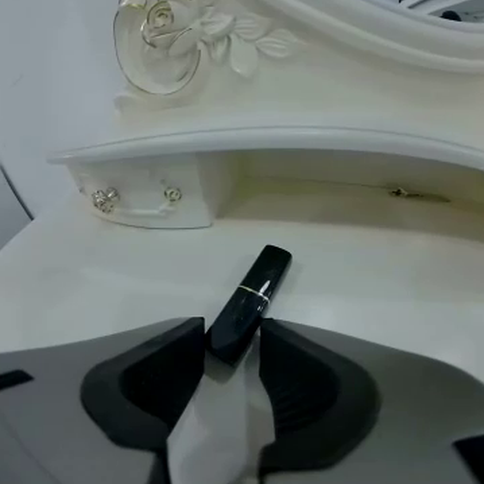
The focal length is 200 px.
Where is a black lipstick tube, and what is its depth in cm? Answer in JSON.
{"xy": [250, 297], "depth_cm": 11.6}
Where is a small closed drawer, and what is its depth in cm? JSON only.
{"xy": [136, 201], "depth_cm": 17.1}
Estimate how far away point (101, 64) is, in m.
0.208
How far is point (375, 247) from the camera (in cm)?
14.5
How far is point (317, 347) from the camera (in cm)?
6.5
